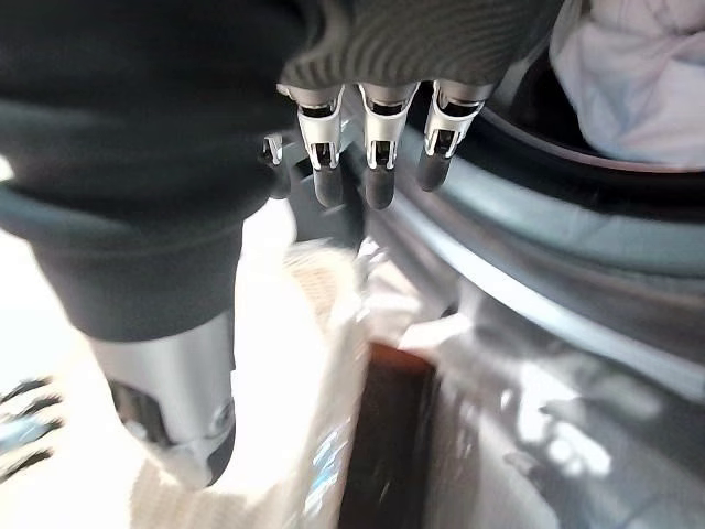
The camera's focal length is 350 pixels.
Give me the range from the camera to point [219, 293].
2.7in.
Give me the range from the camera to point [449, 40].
2.5in.
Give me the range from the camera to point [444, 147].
5.7in.
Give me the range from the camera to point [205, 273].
2.5in.
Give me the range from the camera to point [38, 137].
1.7in.
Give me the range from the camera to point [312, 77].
2.6in.
